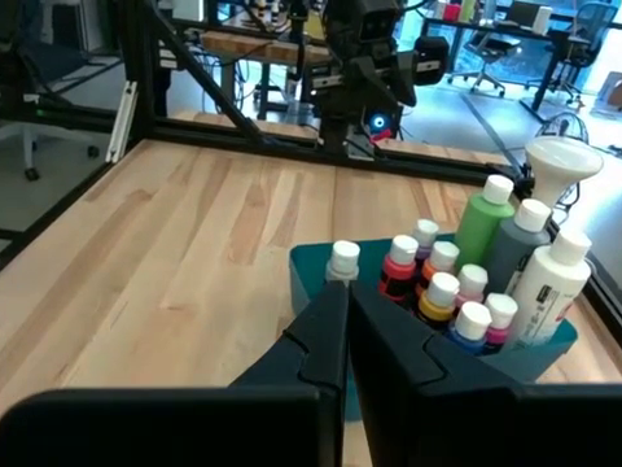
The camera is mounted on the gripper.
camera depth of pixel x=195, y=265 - 52 centimetres
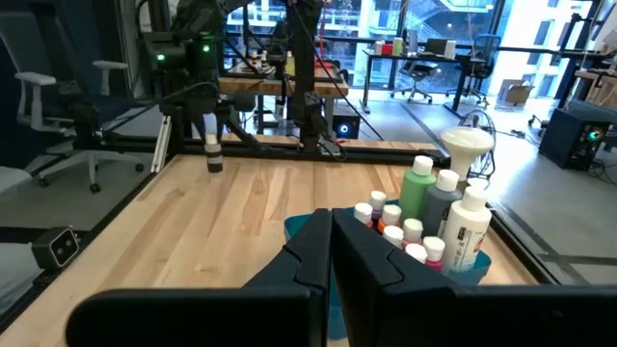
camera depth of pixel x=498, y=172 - 266 centimetres
